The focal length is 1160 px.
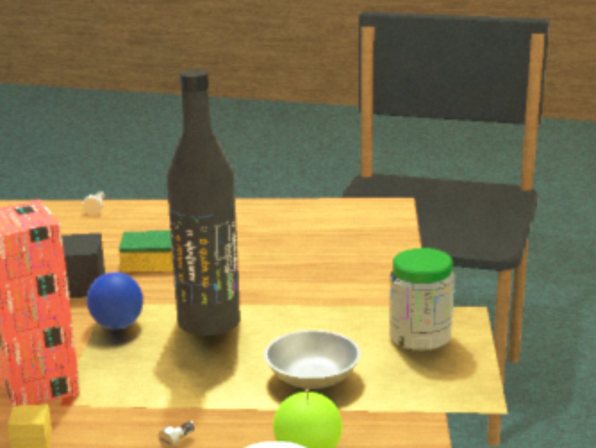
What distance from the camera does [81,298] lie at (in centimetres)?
143.4

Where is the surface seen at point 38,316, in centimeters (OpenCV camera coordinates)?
(-26.5, 9.4, 117.3)

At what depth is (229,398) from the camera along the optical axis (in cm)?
121.4

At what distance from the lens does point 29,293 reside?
1160mm

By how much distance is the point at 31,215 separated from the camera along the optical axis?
1.170 m

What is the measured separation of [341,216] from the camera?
1.655m

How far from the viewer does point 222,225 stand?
4.251 ft

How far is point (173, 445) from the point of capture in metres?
1.118

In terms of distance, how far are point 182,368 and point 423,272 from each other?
28.4 centimetres

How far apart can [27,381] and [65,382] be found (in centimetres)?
4.1

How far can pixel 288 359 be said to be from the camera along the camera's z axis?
49.96 inches

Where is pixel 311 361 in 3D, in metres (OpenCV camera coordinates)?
(0.015, 0.151, 1.275)

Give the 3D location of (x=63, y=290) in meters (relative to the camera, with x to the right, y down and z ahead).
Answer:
(-0.239, 0.067, 1.176)

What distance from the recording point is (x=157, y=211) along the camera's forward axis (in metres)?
1.687
